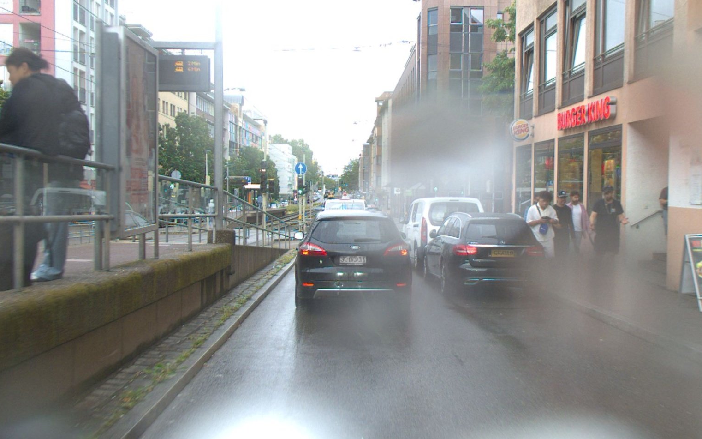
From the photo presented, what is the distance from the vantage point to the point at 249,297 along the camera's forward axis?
39.3ft

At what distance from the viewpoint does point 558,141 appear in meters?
19.8

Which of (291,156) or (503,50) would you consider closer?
(503,50)

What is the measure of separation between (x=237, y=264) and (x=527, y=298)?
16.9 feet

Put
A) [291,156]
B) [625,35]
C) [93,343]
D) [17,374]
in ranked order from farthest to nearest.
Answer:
1. [291,156]
2. [625,35]
3. [93,343]
4. [17,374]

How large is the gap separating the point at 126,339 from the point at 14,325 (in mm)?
2558

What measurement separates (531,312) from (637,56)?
20.5ft

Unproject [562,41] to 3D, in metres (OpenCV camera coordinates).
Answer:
(5.63, -4.52, 19.66)

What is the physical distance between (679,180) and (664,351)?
201 inches

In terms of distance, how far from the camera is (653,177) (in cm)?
1482

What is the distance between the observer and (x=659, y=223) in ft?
47.7

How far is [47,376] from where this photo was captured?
16.2 feet

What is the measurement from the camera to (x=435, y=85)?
186 feet

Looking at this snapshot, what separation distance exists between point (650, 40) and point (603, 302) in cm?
548

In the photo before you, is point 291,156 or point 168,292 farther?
point 291,156

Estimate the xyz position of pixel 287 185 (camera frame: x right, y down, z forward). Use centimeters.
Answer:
(-316, -161, 3723)

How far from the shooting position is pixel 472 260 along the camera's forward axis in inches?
499

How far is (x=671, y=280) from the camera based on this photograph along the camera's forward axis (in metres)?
12.9

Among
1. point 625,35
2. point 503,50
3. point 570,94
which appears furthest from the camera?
point 503,50

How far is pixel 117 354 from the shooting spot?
6428 mm

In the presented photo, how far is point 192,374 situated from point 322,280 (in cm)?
406

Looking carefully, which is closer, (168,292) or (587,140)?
(168,292)

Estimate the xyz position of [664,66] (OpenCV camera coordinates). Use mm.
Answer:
(5703, -2655, 13405)
